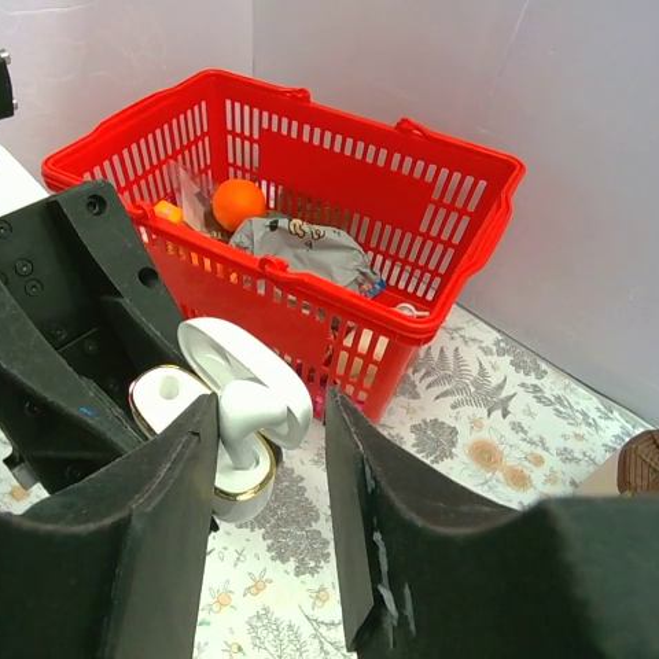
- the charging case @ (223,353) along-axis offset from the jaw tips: 1.7 centimetres
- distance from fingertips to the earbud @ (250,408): 0.8 centimetres
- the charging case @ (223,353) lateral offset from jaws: 1.4 centimetres to the left
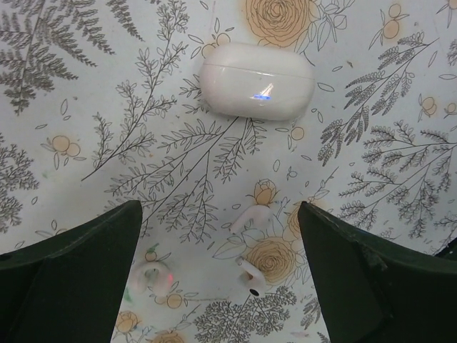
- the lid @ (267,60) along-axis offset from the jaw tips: 6.2 centimetres
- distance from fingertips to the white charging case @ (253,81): 7.0 centimetres
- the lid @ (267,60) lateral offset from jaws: 2.5 centimetres to the right
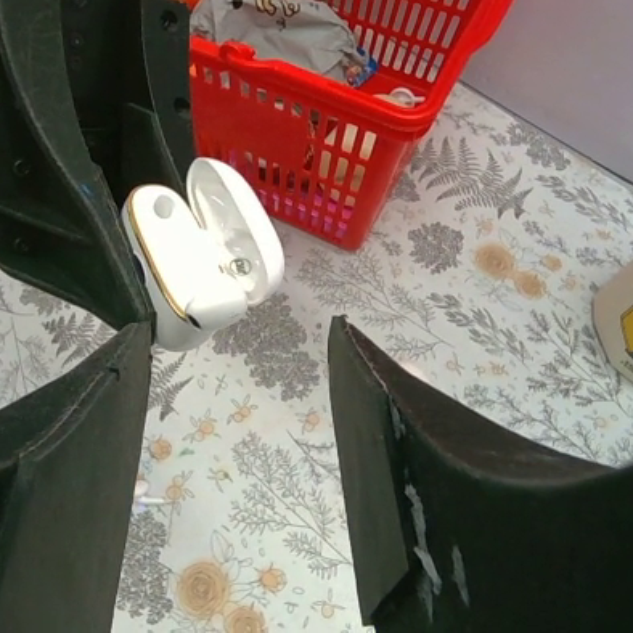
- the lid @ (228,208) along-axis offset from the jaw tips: 6.1 centimetres
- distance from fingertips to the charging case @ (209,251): 6.0 centimetres
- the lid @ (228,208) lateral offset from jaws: 0.4 centimetres to the left
